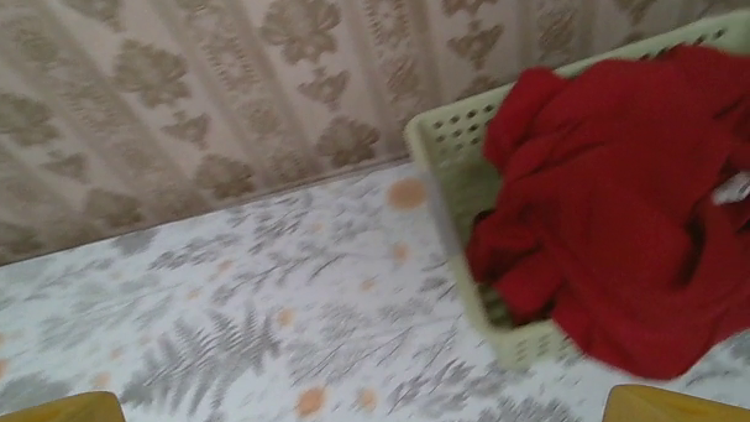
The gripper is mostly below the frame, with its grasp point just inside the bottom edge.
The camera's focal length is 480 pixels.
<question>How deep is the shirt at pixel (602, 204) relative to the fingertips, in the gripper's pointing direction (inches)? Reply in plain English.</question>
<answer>The axial distance from the jaws to the shirt at pixel (602, 204) is 6.5 inches.</answer>
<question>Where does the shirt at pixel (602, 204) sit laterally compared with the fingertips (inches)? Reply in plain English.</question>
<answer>The lateral move that lines the hand up with the shirt at pixel (602, 204) is 5.1 inches to the right.</answer>
